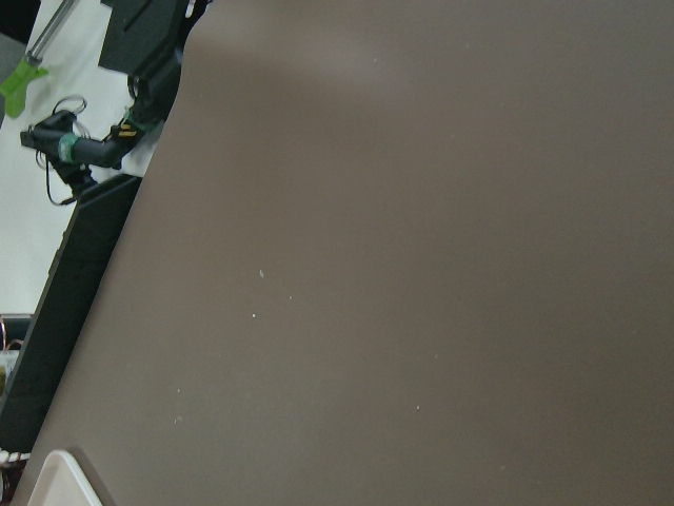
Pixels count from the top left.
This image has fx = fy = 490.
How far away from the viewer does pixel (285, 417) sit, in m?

0.375 metres.

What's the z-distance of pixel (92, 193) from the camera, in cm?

50.1 centimetres.

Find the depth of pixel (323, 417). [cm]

35.5 centimetres.

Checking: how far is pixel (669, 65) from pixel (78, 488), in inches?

24.6 inches.

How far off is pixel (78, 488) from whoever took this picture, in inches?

20.4 inches.

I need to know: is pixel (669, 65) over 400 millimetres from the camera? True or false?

False.

